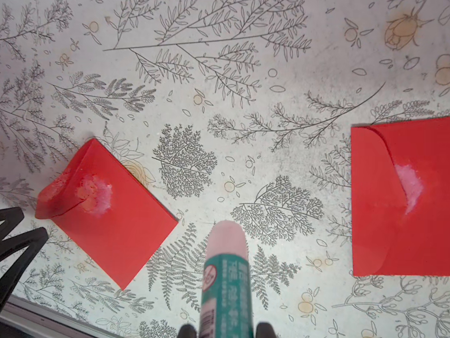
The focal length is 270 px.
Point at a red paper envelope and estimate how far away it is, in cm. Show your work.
Location: (441, 175)
Opposite edges: (448, 117), (448, 276)
Apparent size = 276 − 117 = 159 px
Actual size ≈ 10.4 cm
Distance = focal length × actual size ÷ apparent size = 270 × 10.4 ÷ 159 = 17.7 cm
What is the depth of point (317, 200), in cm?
20.6
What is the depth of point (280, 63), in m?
0.19
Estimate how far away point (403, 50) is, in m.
0.17
